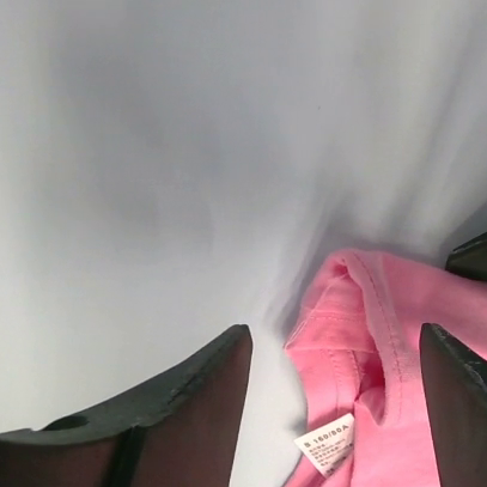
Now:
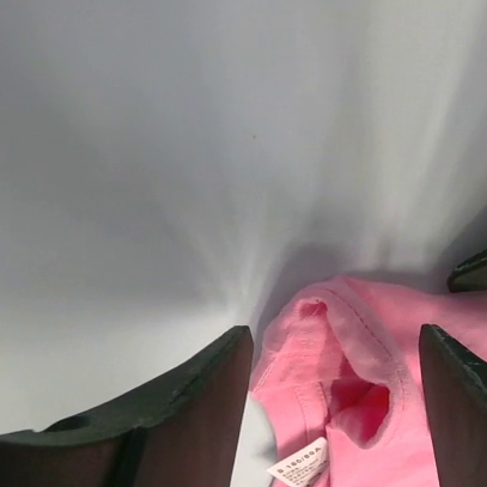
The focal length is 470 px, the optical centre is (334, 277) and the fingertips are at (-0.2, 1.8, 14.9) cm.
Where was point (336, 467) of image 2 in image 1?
[361, 451]
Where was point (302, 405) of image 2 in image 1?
[334, 371]
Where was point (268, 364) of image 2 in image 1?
[304, 321]
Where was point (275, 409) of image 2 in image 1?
[308, 373]
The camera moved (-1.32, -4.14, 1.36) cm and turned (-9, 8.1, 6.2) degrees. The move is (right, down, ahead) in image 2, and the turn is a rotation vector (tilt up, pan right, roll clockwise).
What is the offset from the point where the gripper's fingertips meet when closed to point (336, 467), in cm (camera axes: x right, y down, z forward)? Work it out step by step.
Same point in image 1: (361, 451)
Lens distortion: small
With the camera's turn undone = (361, 451) rotated by (9, -8.1, -6.2) degrees = (309, 371)
Disparity in y = 371 - 467 = -96 px
Pixels from centre = 371 - 277 = 94 px
Depth = (focal length * move down - pixels from centre * move ahead) / disparity = (470 * (-4.14) - 94 * 1.36) / (-96) = (-1945.8 - 127.84) / (-96) = -2073.64 / (-96) = 21.6 cm
Right of the camera = (x - centre x) * depth / focal length = (336 - 334) * 21.6 / 470 = 0.1 cm
Down from the camera = (y - centre y) * depth / focal length = (467 - 277) * 21.6 / 470 = 8.7 cm
Offset = (right, down, depth) - fingertips = (0.1, 8.7, 21.6) - (-0.2, 1.8, 14.9) = (0.3, 6.9, 6.7) cm
Between the fingers? no
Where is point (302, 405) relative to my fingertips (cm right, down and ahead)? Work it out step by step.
Same point in image 1: (334, 371)
Lens distortion: small
With the camera's turn undone = (334, 371) rotated by (9, -8.1, -6.2) degrees = (274, 300)
Disparity in y = 300 - 405 = -105 px
Pixels from centre = 300 - 277 = 23 px
Depth = (focal length * move down - pixels from centre * move ahead) / disparity = (470 * (-4.14) - 23 * 1.36) / (-105) = (-1945.8 - 31.28) / (-105) = -1977.08 / (-105) = 18.8 cm
Right of the camera = (x - centre x) * depth / focal length = (302 - 334) * 18.8 / 470 = -1.3 cm
Down from the camera = (y - centre y) * depth / focal length = (405 - 277) * 18.8 / 470 = 5.1 cm
Offset = (right, down, depth) - fingertips = (-1.3, 5.1, 18.8) - (-0.2, 1.8, 14.9) = (-1.1, 3.3, 3.9) cm
Between the fingers? no
